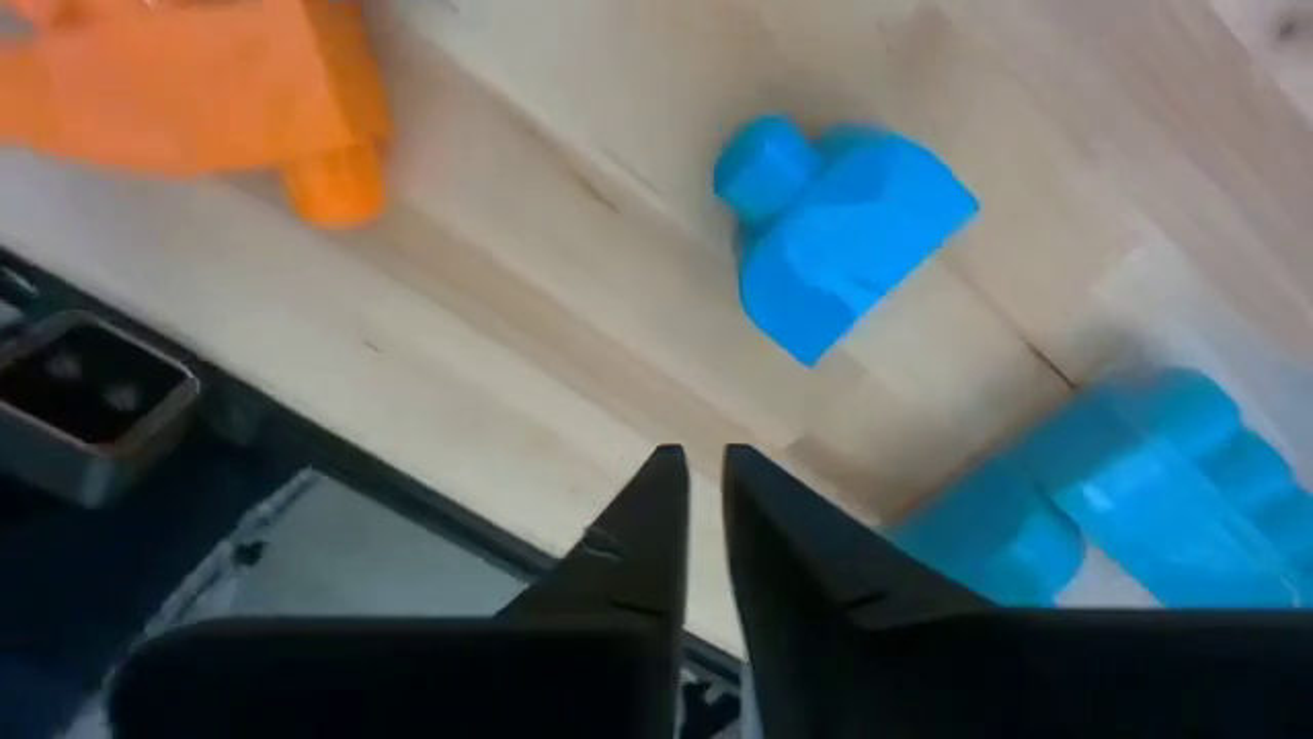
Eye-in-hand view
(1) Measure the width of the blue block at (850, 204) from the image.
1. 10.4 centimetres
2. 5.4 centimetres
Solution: 2.
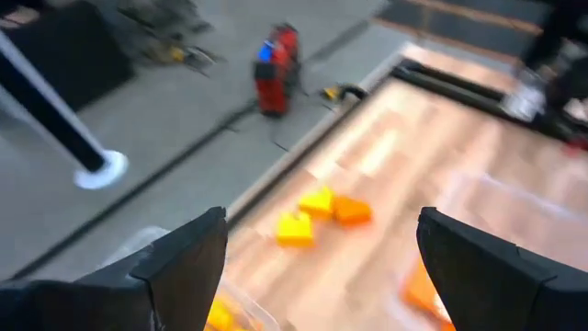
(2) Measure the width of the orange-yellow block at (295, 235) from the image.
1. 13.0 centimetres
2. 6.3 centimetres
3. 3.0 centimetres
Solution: 2.
